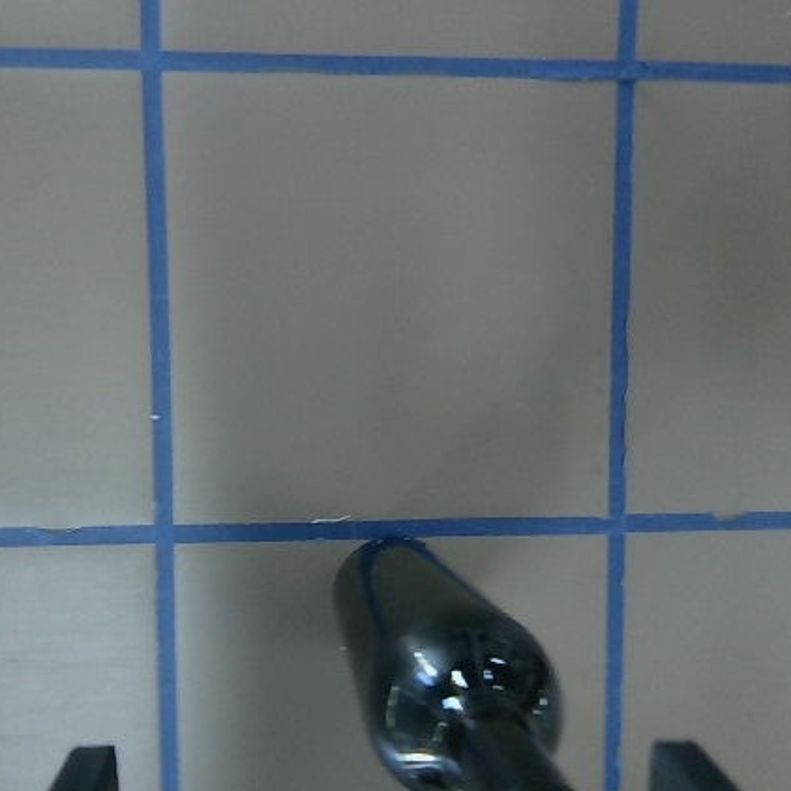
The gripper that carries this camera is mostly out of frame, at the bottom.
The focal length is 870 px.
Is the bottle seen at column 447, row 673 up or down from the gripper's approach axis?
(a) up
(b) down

b

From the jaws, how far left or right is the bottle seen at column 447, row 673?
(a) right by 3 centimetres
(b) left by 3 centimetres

a

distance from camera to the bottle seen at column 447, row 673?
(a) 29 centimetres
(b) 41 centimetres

a

